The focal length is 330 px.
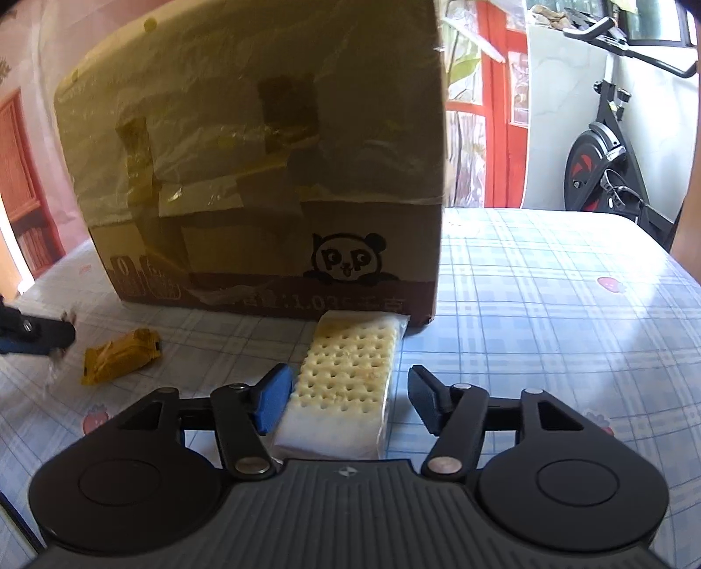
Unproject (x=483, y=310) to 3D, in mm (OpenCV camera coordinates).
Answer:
(93, 12, 211)

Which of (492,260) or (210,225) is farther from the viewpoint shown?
(492,260)

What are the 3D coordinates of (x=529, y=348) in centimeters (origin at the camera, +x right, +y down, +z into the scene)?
(11.1, 3.4, 17.7)

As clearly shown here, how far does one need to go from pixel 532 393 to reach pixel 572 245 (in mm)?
265

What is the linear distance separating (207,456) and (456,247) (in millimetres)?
256

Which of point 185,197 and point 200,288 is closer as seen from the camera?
point 185,197

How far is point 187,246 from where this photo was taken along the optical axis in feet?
0.653

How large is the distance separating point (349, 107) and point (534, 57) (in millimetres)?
1483

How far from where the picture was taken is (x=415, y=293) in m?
0.190

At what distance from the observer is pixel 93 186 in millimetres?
190

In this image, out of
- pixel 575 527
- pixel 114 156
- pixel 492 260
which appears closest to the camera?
pixel 575 527

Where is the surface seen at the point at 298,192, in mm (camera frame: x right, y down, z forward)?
(-25, -52, 163)

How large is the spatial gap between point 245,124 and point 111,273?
0.688 ft

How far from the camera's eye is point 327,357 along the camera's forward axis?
0.550ft

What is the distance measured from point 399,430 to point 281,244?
0.119 m

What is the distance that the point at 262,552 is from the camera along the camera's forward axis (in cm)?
3.5

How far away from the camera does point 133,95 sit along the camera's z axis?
14.2 cm

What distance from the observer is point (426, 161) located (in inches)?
5.64

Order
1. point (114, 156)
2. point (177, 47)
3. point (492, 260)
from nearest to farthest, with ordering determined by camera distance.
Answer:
point (177, 47) < point (114, 156) < point (492, 260)

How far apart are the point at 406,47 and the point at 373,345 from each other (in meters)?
0.148

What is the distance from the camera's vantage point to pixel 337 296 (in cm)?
20.1

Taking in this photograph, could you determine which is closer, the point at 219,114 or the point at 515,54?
the point at 219,114

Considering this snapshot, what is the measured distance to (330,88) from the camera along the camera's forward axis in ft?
0.425
